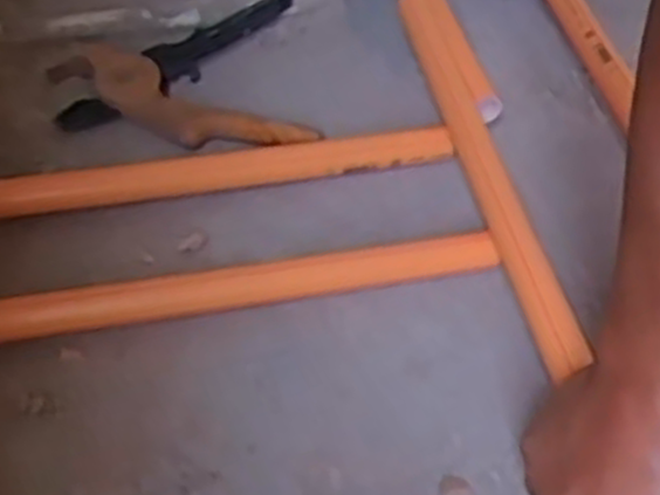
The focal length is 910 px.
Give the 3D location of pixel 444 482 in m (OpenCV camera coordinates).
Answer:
(0.062, 0.128, 0.488)

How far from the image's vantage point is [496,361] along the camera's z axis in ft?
1.751

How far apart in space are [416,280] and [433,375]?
6.8 cm

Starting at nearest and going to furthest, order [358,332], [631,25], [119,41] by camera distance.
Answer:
[358,332]
[119,41]
[631,25]

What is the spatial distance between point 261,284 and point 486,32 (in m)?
0.317

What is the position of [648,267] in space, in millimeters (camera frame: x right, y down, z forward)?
(139, 9, 386)

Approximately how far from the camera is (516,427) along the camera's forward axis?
1.663 ft

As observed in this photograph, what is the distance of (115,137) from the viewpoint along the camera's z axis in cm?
67.0

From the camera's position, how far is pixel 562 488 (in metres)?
0.417

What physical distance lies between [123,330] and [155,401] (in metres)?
0.057

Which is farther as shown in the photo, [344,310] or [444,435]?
[344,310]

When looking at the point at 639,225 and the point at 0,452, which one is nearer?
the point at 639,225

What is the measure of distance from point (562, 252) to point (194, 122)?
0.270m

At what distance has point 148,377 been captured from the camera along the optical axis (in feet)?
1.745

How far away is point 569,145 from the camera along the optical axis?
66.2 cm

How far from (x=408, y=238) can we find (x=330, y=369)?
10.9cm

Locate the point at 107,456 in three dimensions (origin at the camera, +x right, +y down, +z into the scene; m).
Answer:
(-0.120, 0.113, 0.501)

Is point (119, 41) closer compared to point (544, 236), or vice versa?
point (544, 236)

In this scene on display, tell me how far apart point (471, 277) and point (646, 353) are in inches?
7.64

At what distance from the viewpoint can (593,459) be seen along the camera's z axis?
40.1 centimetres

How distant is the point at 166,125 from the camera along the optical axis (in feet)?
2.162

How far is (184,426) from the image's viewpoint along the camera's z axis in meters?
0.511

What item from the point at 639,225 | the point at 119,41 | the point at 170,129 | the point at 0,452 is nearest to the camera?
the point at 639,225
